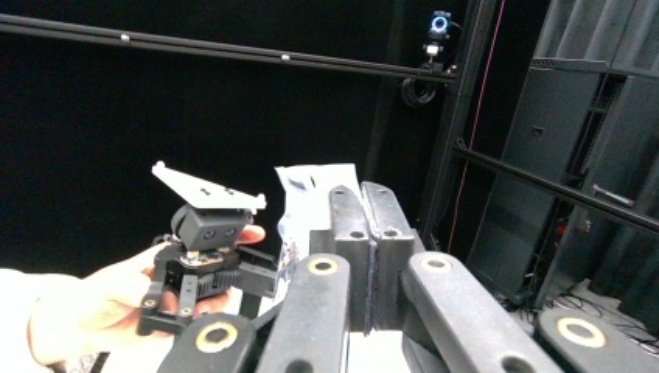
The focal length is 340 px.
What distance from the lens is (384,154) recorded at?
1458mm

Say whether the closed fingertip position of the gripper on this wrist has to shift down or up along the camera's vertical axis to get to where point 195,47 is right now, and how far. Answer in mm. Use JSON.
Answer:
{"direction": "up", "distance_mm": 412}

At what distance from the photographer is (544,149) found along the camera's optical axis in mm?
1384

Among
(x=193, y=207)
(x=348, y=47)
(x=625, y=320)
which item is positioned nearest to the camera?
(x=193, y=207)

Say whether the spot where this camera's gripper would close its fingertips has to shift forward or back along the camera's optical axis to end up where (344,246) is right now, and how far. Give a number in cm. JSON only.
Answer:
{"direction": "back", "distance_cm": 3.3}

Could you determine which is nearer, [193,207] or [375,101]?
[193,207]

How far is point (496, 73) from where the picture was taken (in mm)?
1331

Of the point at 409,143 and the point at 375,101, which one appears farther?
the point at 409,143

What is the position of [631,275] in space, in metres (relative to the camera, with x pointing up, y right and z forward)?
(-0.459, 1.551, 1.719)

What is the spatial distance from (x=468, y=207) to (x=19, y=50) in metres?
1.687

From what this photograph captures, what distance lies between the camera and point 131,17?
917mm

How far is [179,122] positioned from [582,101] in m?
1.433

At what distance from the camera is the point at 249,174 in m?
1.229

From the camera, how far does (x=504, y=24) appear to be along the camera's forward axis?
1.279m

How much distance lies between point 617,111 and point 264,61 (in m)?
1.282

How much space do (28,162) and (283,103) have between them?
2.488 ft

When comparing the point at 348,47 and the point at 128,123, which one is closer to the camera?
the point at 128,123

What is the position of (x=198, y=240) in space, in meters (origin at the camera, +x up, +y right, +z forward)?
(-0.042, -0.102, 0.262)

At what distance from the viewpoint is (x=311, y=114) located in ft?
4.078

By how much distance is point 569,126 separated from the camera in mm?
1293

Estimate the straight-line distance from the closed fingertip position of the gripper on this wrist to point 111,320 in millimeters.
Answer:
250

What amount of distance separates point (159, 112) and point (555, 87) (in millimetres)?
1455

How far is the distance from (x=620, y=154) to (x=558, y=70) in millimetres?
442

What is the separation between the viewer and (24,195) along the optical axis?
966 mm

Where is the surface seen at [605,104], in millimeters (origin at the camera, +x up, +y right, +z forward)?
(307, 1043, 1265)

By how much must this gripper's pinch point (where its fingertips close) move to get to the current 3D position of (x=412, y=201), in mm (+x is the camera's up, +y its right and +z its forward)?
(-65, 391, 1502)

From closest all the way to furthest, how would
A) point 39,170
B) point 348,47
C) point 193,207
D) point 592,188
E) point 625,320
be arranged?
point 193,207, point 39,170, point 348,47, point 592,188, point 625,320
